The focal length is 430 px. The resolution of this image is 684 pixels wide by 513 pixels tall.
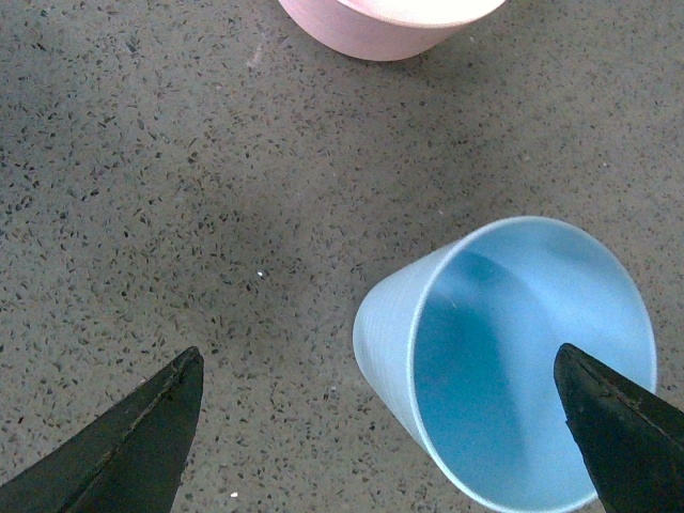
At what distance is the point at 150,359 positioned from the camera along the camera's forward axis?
0.532 ft

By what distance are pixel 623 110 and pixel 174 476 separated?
0.286 meters

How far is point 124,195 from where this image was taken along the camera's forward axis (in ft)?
0.545

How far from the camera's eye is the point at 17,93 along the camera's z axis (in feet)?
0.524

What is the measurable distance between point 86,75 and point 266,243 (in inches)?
3.82

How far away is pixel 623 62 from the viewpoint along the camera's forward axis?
0.820 feet

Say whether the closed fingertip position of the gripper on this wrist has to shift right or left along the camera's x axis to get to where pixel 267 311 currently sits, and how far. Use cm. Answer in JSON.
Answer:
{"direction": "left", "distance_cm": 3.9}

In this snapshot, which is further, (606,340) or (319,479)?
(319,479)

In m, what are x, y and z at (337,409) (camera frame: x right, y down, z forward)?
(-0.002, 0.063, 0.180)

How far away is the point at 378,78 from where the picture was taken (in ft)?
0.666

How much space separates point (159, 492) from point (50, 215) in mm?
124

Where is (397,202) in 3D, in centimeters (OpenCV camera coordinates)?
(2.5, -2.7, 19.8)

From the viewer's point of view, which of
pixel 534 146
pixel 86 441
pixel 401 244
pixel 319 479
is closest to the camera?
pixel 86 441

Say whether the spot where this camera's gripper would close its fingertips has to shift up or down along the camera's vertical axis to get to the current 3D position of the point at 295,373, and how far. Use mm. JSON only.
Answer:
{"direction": "down", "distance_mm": 24}

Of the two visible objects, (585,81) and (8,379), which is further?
(585,81)

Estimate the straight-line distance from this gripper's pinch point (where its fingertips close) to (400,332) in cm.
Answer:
1.5

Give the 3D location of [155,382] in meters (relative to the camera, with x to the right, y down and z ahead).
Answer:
(-0.037, 0.024, 0.084)

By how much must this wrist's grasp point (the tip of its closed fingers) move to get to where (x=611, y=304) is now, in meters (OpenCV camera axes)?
(0.075, -0.009, 0.030)

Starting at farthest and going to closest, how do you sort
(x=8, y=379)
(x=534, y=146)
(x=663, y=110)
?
(x=663, y=110) > (x=534, y=146) > (x=8, y=379)

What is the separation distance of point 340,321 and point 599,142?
180 mm

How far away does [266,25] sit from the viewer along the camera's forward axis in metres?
0.190

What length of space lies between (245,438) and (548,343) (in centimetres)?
12.0

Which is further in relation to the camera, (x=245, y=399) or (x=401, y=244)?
(x=401, y=244)

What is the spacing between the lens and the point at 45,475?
0.062 meters

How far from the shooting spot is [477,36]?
0.728ft

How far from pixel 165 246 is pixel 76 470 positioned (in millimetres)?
116

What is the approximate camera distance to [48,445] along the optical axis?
0.150m
